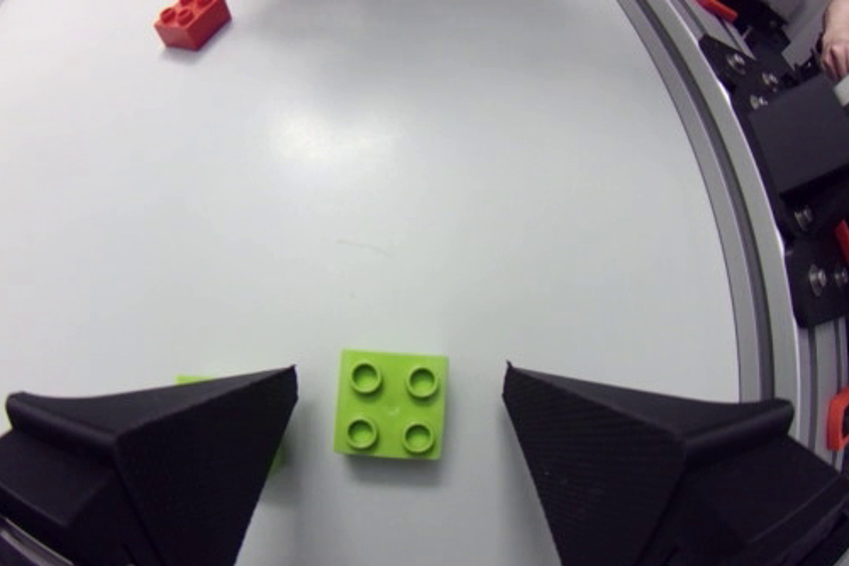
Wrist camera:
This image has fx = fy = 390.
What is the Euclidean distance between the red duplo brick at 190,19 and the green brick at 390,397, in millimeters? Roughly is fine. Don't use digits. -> Two hundred five millimetres.
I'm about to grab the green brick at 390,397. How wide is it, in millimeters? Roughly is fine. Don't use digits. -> Thirty millimetres.
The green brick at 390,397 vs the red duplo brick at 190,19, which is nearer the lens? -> The green brick.
